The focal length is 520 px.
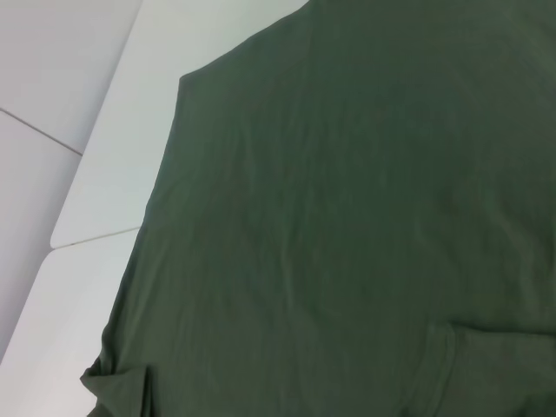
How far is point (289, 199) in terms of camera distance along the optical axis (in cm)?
48.9

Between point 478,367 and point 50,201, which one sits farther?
point 50,201

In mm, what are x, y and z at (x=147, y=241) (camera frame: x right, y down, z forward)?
(-162, 38, 630)

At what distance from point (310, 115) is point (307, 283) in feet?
0.595

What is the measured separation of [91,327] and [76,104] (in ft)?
1.513

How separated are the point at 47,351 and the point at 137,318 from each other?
192 millimetres

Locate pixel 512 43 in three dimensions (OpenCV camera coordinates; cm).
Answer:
(17.1, -12.5, 39.7)

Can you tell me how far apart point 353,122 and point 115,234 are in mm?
376

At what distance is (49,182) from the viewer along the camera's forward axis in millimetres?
885

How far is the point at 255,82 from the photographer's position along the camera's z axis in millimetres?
625

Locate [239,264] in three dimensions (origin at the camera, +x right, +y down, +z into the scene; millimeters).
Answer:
(-41, 52, 496)

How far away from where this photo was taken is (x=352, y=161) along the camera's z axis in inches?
17.94

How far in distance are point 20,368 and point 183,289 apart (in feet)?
1.077

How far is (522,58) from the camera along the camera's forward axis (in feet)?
1.264

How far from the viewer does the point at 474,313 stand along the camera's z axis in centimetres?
32.5

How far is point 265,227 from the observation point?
1.623 ft

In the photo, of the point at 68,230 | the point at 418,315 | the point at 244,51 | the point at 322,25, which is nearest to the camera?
the point at 418,315

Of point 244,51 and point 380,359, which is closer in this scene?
point 380,359

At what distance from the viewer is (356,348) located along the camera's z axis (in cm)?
37.0

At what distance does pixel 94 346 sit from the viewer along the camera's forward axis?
60.8 cm

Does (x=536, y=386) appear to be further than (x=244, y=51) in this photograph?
No

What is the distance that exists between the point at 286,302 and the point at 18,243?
0.582 metres

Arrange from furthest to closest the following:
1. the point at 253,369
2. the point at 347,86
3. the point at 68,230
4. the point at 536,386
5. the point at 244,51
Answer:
the point at 68,230, the point at 244,51, the point at 347,86, the point at 253,369, the point at 536,386
